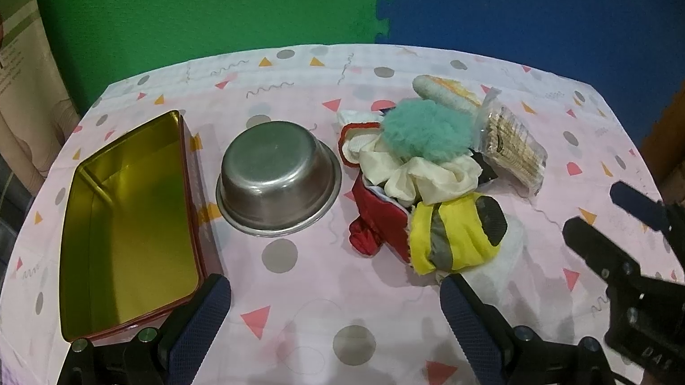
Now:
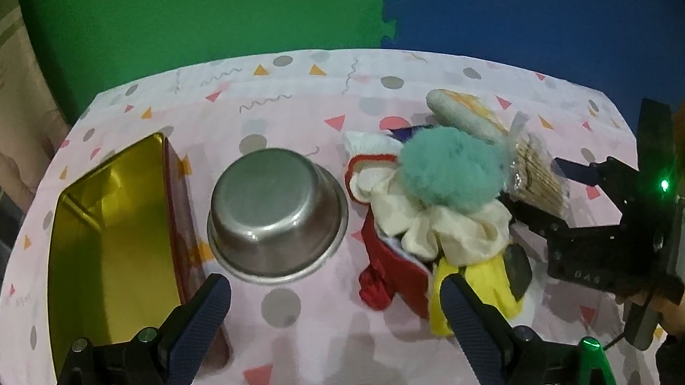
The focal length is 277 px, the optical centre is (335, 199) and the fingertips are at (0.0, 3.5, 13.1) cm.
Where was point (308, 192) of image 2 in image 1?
[306, 154]
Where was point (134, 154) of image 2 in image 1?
[150, 130]
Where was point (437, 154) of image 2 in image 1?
[413, 117]
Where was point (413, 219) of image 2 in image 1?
[394, 170]
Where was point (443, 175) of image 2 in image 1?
[417, 131]
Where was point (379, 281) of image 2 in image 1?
[367, 230]
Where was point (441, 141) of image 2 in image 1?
[418, 108]
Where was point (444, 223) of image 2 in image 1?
[419, 169]
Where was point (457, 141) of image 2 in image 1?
[433, 109]
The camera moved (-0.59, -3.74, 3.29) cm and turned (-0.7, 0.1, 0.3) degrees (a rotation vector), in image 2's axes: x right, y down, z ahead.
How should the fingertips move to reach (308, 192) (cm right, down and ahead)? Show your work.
Match in image 1: (306, 154)
Lens distortion: small
Without the rotation = (306, 154) rotated by (0.7, -0.1, -0.3) degrees = (305, 151)
Parallax in y = 151 - 192 = -41 px
Pixels from centre = 151 - 199 = -48 px
Depth = (focal length · move down - pixels from centre · move ahead) / parallax = (277 · (-3.74) - (-48) · 3.29) / (-41) = (-1035.98 - (-157.92)) / (-41) = -878.06 / (-41) = 21.4 cm
Right of the camera = (x - centre x) · depth / focal length = (308 - 335) · 21.4 / 277 = -2.1 cm
Down from the camera = (y - centre y) · depth / focal length = (192 - 199) · 21.4 / 277 = -0.5 cm
From the fingertips = (right, down, depth) - fingertips = (-2.1, -0.5, 21.4) - (0.0, 3.5, 13.1) = (-2.1, -4.0, 8.3) cm
Between the fingers? no
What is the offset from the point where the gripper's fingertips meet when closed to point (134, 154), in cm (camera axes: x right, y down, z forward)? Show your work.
Match in image 1: (150, 130)
Lens distortion: too large to triangulate
Depth by eye ≈ 24.8 cm
Right of the camera ≈ -22.7 cm
Down from the camera ≈ -5.0 cm
From the fingertips = (right, down, depth) - fingertips = (-22.7, -5.0, 24.8) - (0.0, 3.5, 13.1) = (-22.7, -8.5, 11.7) cm
Between the fingers? no
